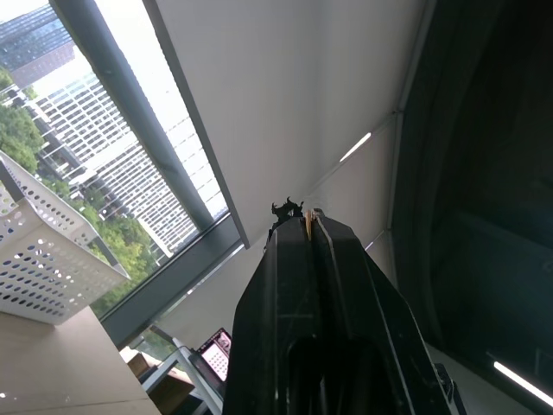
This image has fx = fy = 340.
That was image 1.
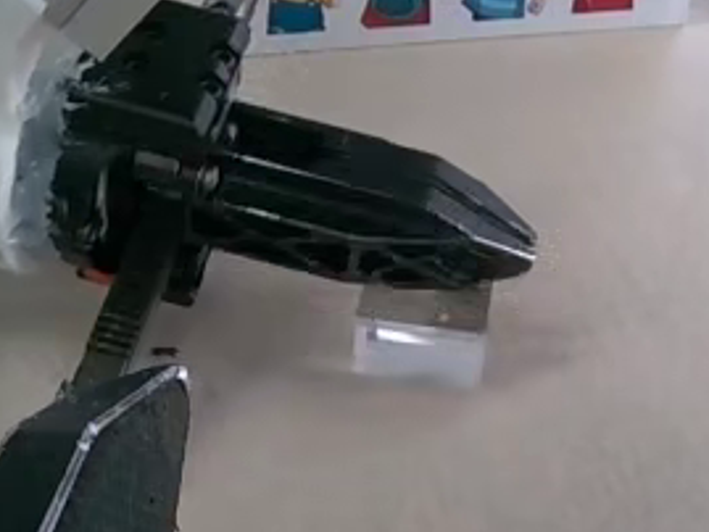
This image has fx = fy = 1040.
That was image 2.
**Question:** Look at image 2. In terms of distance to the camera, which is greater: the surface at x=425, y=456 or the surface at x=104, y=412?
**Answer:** the surface at x=425, y=456

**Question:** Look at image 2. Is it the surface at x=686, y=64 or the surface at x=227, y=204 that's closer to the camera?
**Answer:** the surface at x=227, y=204

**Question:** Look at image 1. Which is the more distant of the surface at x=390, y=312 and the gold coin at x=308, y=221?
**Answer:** the gold coin at x=308, y=221

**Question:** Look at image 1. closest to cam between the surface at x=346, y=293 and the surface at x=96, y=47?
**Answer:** the surface at x=346, y=293

